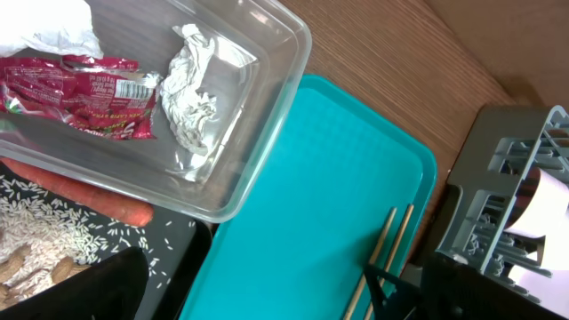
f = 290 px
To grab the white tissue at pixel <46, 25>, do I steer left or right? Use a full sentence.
To line up with the white tissue at pixel <46, 25>, the gripper must shift left.
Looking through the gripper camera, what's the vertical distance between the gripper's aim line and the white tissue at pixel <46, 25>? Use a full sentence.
In the end effector frame, the vertical misalignment between the approach axis and the white tissue at pixel <46, 25> is 69 millimeters up.
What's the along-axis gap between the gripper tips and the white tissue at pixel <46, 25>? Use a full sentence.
The axial distance from the jaws to the white tissue at pixel <46, 25> is 188 millimeters.
